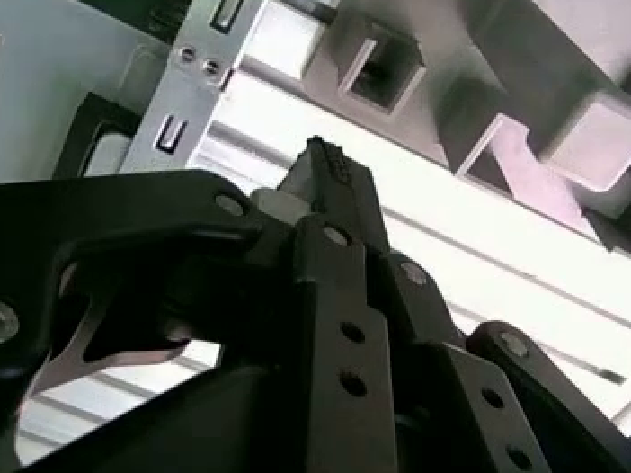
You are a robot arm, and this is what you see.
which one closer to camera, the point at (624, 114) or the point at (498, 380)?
The point at (498, 380)
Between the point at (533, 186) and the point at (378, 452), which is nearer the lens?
The point at (378, 452)
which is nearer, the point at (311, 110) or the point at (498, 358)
The point at (498, 358)
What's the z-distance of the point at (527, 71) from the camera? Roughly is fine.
Approx. 276 mm
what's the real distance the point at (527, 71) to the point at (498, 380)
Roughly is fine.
Approx. 198 mm
